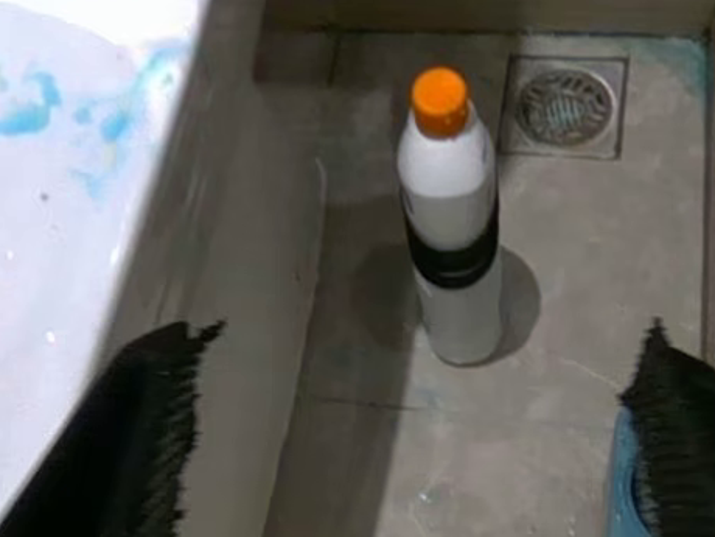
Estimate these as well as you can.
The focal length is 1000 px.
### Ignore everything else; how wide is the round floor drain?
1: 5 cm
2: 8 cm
2: 8 cm

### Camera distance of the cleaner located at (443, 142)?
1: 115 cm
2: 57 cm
2: 57 cm

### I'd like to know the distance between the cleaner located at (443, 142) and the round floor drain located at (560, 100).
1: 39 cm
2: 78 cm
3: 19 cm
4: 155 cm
1: 39 cm

